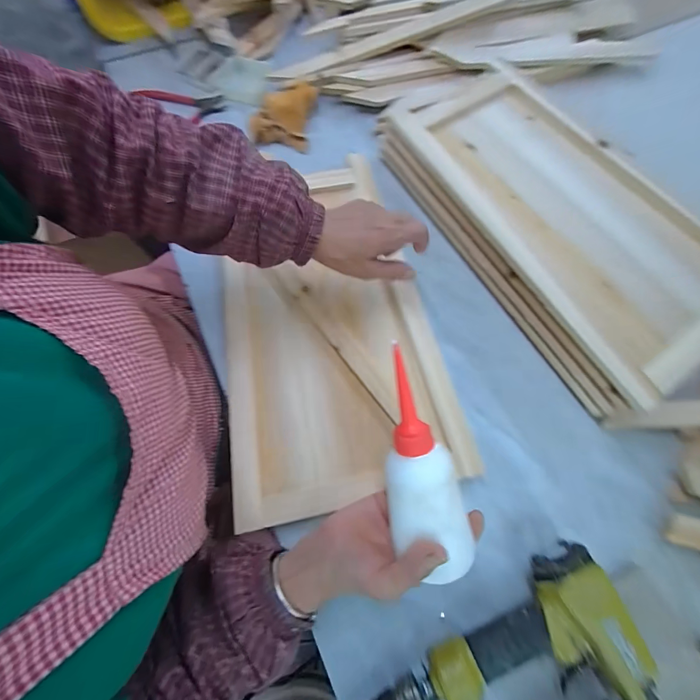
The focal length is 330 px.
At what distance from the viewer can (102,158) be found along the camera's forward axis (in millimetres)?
222

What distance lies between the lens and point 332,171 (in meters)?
0.469

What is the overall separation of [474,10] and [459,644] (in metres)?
0.821

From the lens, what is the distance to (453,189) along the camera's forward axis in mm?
397

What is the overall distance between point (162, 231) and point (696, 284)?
22.01 inches

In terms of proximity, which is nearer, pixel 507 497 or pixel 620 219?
pixel 507 497

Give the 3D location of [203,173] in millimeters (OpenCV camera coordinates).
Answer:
(-115, -139, 260)

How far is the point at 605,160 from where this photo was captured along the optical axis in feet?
1.393

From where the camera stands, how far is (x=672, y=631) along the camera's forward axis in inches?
12.33

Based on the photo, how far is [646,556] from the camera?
33.7 cm

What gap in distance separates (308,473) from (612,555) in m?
0.320

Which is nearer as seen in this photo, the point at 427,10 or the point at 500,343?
the point at 500,343

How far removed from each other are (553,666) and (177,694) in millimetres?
329

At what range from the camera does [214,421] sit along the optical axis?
375 mm

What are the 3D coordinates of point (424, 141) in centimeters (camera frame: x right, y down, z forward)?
(9.5, -26.4, 41.9)

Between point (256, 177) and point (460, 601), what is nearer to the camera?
point (256, 177)

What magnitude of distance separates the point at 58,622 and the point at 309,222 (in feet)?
1.003

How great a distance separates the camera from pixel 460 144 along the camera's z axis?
16.91 inches

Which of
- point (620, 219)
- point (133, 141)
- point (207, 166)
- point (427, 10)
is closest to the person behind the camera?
point (133, 141)

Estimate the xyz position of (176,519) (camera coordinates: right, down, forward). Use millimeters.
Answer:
(-126, 123, 240)

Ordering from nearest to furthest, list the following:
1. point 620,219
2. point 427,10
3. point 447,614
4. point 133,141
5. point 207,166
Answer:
1. point 133,141
2. point 207,166
3. point 447,614
4. point 620,219
5. point 427,10

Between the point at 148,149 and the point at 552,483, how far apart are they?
47.8 cm

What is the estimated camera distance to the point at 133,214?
0.841ft
